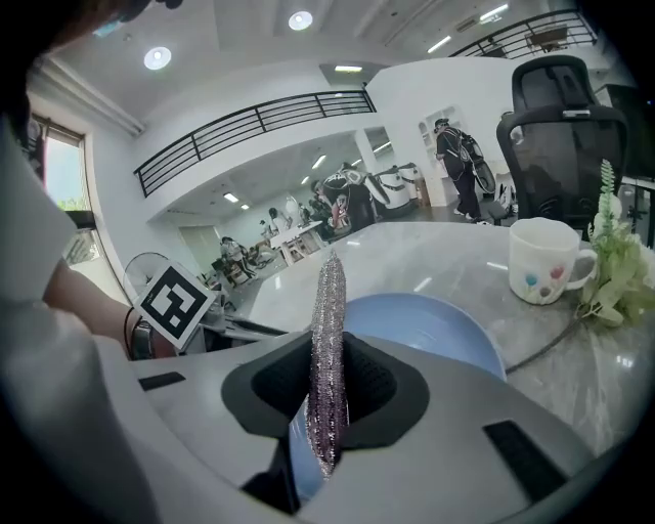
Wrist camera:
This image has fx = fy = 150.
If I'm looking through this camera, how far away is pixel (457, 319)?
It's roughly 145 millimeters from the lens.

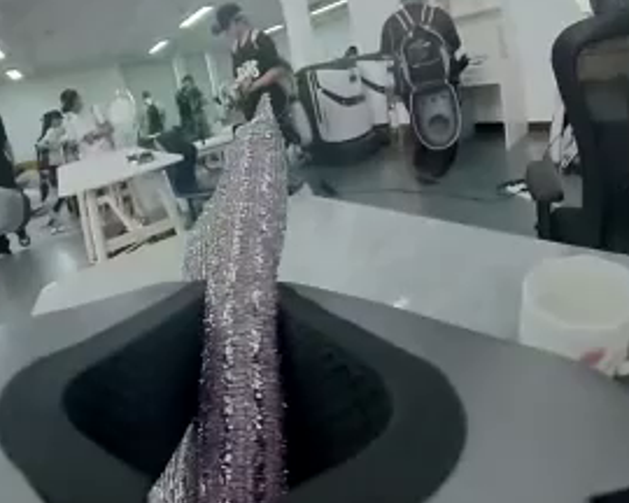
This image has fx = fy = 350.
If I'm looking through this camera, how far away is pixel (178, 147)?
It's roughly 2076 millimeters from the lens.

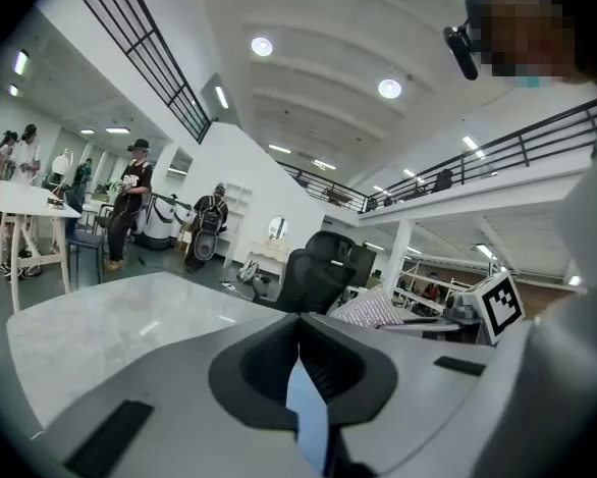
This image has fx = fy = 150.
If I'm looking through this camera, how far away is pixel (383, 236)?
It's roughly 4962 millimeters from the lens.

